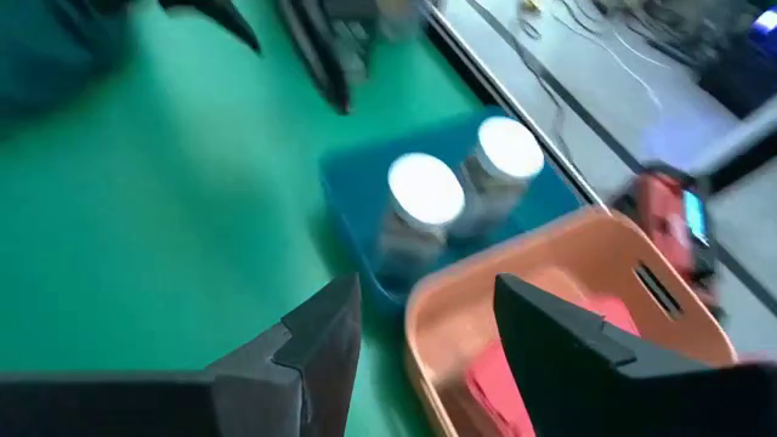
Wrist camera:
Measured along the approach axis, the fingertips are short of the orange bin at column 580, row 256 by 8.1 inches.
I need to move sideways to line up with the orange bin, and the move is 5.8 inches to the right.
